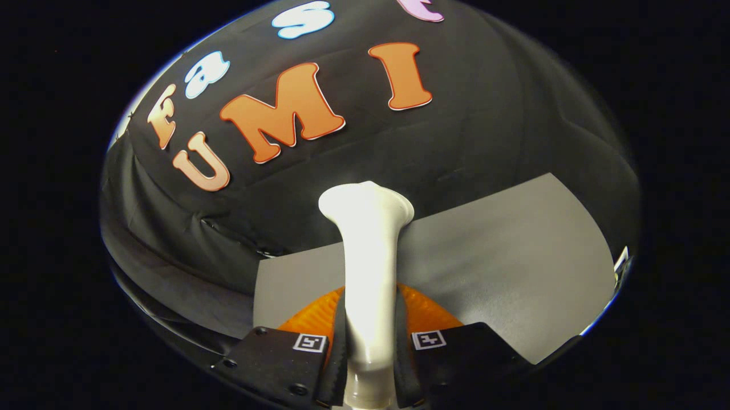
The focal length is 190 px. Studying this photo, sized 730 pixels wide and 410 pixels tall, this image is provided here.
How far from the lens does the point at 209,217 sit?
0.851m

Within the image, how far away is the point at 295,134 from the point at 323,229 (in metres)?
0.644

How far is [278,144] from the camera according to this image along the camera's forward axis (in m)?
0.591

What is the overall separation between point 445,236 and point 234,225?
1.184 m

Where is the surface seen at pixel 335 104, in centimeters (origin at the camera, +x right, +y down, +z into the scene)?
(-11.5, -41.8, 52.3)

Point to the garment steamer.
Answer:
(368, 256)

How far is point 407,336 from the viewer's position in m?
0.072

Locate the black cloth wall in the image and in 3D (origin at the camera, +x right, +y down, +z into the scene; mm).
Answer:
(502, 114), at (593, -506, 558)

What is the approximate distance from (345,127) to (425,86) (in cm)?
35.1

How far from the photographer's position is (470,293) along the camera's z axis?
166 millimetres

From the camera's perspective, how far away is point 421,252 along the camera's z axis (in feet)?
0.711

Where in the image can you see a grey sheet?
(513, 256)

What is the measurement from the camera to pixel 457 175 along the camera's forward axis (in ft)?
2.757

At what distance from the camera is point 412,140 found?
0.688m

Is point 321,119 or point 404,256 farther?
point 321,119

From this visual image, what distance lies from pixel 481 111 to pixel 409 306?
0.853 metres

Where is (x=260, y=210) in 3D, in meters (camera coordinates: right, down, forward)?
(-0.567, -0.012, 0.857)

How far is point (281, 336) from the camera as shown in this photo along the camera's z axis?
6.2cm

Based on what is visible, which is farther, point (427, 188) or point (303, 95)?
point (427, 188)

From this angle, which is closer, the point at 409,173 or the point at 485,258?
the point at 485,258
